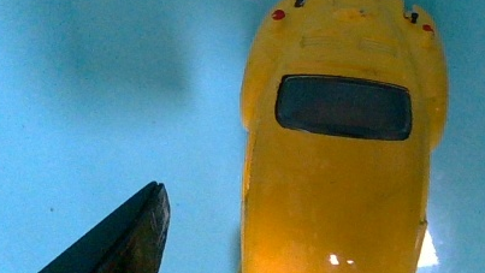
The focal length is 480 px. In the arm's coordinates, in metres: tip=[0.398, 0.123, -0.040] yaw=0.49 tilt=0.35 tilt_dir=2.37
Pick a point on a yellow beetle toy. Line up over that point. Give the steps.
Yellow beetle toy: pixel (336, 185)
Going straight down, the gripper lands at: (353, 186)
Error right in the image ≈ -0.002 m
Error up in the image ≈ 0.008 m
Image right, in the arm's axes = (cos(yaw), sin(yaw)) = (cos(0.49), sin(0.49)) = (0.882, 0.471)
Image up, in the arm's axes = (-sin(yaw), cos(yaw)) = (-0.471, 0.882)
Move = error right × image right + error up × image up = -0.002 × (0.882, 0.471) + 0.008 × (-0.471, 0.882) = (-0.006, 0.006) m
New position = tip + move = (0.398, 0.123) + (-0.006, 0.006) = (0.392, 0.129) m
Distance to move = √((-0.006)² + 0.006²) = 0.008 m
Lined up already (within 0.02 m)? 0.008 < 0.02, so yes
